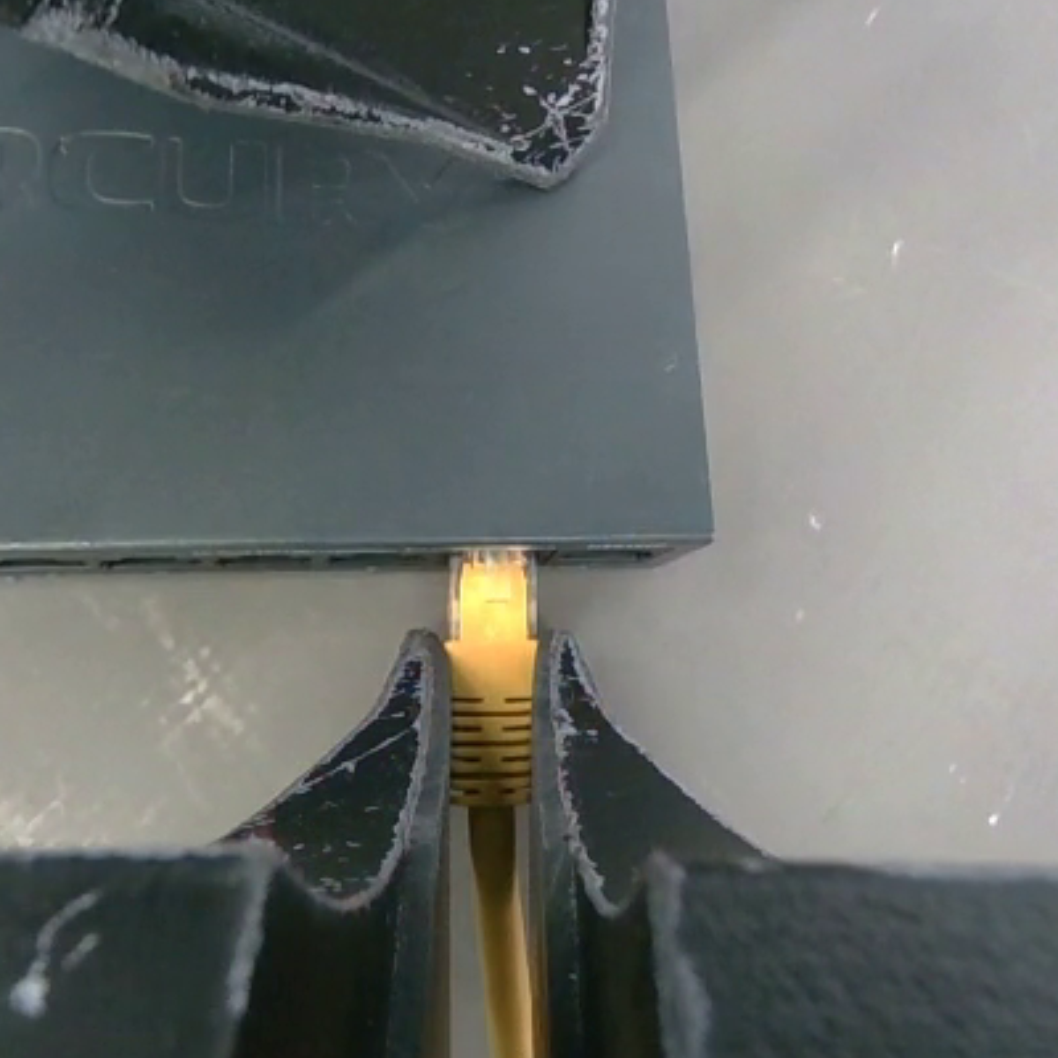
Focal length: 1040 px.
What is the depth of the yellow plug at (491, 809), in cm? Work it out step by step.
Real size ≈ 6.9 cm
Edge pixels: (491, 554), (491, 1048)
Size in the image = 1048 - 554 = 494 px
Distance = focal length × real size / size in the image = 1040 × 6.9 / 494 = 14.5 cm
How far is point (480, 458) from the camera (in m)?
0.139
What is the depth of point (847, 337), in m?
0.178
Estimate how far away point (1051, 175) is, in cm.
19.3
